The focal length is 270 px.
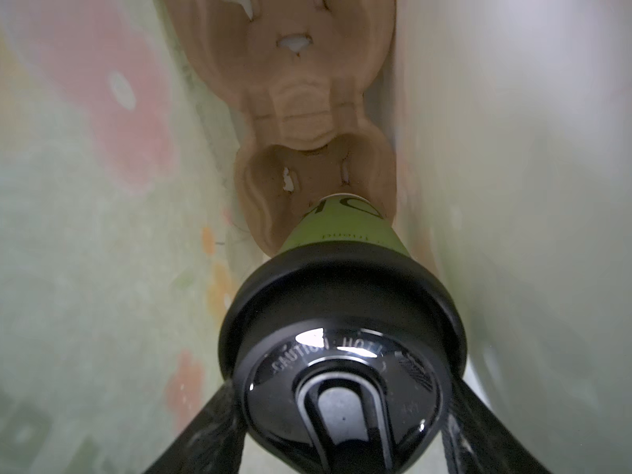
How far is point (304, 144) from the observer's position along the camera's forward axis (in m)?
0.118

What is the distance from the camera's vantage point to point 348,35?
0.354 ft

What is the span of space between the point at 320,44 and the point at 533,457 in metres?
0.144

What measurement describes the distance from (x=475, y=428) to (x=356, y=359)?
0.148 ft

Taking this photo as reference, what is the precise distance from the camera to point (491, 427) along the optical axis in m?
0.068

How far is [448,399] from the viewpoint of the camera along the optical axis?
7.4 centimetres

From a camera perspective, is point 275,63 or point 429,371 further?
point 275,63

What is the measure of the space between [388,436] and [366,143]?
10.3 centimetres

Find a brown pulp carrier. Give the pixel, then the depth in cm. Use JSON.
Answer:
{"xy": [302, 123], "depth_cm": 11.4}

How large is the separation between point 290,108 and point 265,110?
0.011 m

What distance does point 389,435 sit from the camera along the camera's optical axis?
0.252 feet

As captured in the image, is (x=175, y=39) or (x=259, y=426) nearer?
(x=259, y=426)

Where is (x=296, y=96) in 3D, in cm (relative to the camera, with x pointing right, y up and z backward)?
(-0.7, 5.4, -11.0)

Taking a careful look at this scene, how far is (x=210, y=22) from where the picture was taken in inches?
4.28

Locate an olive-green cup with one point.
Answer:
[342, 230]

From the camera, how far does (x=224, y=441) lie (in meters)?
0.070

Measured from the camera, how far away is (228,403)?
0.079m

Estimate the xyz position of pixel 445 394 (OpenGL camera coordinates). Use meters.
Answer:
(0.037, -0.042, -0.073)

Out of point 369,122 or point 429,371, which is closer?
point 429,371
